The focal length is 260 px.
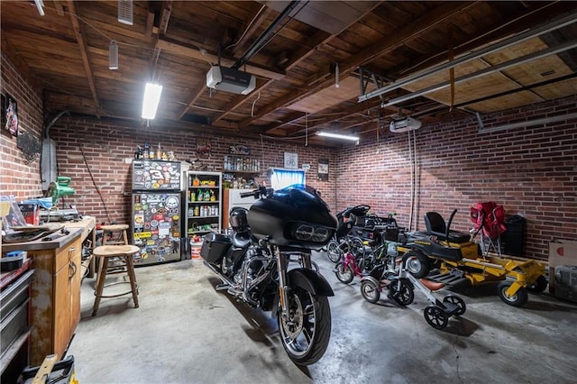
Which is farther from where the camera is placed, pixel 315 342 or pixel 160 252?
pixel 160 252

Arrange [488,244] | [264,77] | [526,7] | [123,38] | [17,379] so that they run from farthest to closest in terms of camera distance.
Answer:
[488,244]
[264,77]
[123,38]
[526,7]
[17,379]

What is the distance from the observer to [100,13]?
2268 millimetres

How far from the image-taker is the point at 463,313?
9.29 ft

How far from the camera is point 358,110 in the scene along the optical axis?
4.49 m

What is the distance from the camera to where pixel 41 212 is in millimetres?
2898

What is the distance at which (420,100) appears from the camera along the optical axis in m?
4.31

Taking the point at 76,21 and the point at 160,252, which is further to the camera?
the point at 160,252

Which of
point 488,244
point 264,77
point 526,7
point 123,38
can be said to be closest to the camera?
point 526,7

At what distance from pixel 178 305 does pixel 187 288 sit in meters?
0.54

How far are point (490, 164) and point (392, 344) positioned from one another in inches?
152

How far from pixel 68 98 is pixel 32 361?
4030mm

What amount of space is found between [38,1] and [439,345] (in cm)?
387

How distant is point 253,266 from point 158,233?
2807mm

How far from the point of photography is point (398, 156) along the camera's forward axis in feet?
19.4

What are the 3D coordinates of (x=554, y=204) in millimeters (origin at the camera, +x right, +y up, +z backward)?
(3899, -179, -3842)

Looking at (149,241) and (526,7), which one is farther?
(149,241)

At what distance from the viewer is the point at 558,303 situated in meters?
3.18

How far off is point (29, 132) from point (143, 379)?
3.43 meters

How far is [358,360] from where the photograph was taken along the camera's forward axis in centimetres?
206

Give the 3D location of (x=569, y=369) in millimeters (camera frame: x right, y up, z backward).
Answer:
(2129, -1343, -1983)

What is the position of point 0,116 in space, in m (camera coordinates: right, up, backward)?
(-2.68, 0.70, -2.43)

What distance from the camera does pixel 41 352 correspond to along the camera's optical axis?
5.28ft
